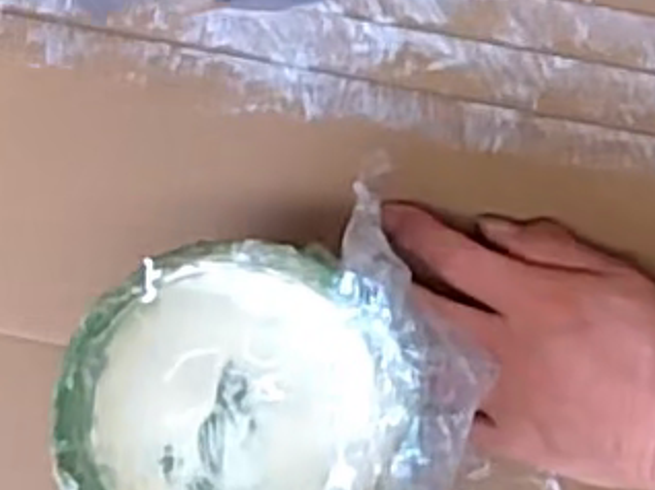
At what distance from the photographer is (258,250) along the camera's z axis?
42.9 centimetres

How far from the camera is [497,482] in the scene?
19.84 inches

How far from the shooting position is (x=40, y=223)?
1.616 ft

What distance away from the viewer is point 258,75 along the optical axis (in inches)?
19.51

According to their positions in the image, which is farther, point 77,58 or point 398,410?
point 77,58

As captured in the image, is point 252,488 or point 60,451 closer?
point 60,451

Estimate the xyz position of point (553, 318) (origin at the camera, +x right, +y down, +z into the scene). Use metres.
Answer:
(0.086, 0.028, 0.461)

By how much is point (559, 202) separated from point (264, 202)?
12.4 cm

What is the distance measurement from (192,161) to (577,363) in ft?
0.58

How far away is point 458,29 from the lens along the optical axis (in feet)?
1.65

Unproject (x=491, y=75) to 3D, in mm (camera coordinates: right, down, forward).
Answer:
(70, -73, 505)

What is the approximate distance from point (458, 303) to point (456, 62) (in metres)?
0.10

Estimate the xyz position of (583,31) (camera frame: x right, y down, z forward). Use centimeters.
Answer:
(11.0, -9.2, 50.9)

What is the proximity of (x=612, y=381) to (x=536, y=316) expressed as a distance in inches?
1.58

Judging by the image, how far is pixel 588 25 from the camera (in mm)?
510

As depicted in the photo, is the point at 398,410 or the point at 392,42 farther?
the point at 392,42

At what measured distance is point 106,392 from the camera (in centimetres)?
45.2

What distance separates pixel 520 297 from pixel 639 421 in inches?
2.67

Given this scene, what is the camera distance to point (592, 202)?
0.50 m

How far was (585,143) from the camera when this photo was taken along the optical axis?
50.5 cm

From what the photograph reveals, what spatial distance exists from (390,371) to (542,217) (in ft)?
0.38
